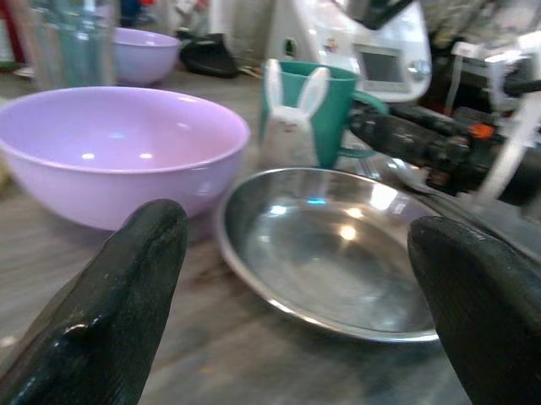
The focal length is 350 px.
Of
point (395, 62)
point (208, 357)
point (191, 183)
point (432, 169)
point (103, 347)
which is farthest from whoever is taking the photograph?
point (395, 62)

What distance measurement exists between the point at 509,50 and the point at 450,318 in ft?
0.741

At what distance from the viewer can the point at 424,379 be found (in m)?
0.158

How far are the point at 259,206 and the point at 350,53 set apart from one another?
44.6cm

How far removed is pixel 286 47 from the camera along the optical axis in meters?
0.614

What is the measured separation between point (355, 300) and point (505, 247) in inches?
5.13

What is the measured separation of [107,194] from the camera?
161 millimetres

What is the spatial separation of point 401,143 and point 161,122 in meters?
0.181

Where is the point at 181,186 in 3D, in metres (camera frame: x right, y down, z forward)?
(-0.046, -0.008, 0.172)

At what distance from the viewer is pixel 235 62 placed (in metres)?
0.642

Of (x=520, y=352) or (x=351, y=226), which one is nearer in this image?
(x=520, y=352)

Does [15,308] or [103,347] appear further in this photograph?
[15,308]

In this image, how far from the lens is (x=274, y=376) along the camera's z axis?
14.7 cm

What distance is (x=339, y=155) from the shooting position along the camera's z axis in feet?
0.944

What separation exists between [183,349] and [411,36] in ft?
2.320

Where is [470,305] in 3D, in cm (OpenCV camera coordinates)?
(4.1, 2.2, 7.2)

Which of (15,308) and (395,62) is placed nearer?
(15,308)

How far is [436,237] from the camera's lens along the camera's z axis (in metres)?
0.085

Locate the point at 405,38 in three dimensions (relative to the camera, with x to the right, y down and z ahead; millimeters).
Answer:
(251, -312, 652)

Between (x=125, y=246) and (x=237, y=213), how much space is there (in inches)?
5.67

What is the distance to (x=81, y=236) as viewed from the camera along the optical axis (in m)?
0.202

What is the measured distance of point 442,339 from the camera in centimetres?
8.3

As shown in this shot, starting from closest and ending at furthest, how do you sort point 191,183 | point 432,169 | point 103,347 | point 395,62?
point 103,347 < point 191,183 < point 432,169 < point 395,62
